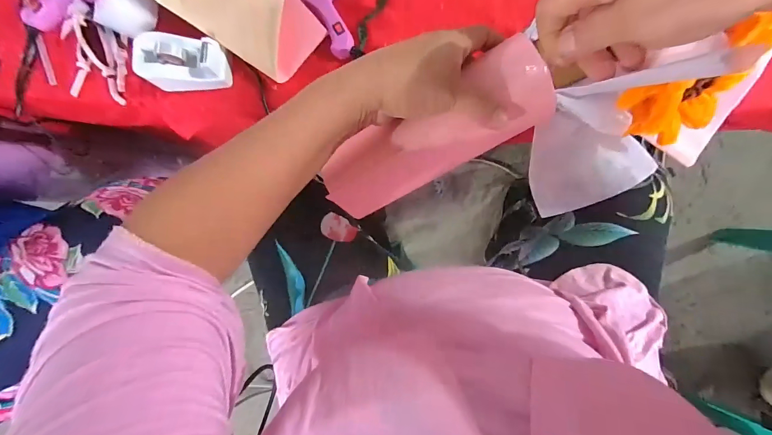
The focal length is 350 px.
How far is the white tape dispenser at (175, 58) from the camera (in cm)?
42.6
